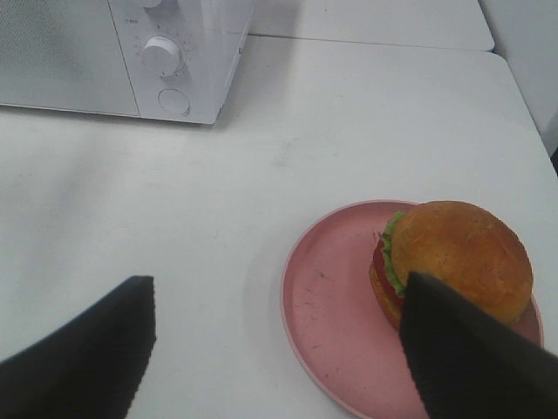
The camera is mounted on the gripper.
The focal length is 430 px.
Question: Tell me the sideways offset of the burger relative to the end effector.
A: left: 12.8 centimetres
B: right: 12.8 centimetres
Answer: B

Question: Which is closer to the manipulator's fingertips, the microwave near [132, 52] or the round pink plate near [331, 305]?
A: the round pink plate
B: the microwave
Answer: A

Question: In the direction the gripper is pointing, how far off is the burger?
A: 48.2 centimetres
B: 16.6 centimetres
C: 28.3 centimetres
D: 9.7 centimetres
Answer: B

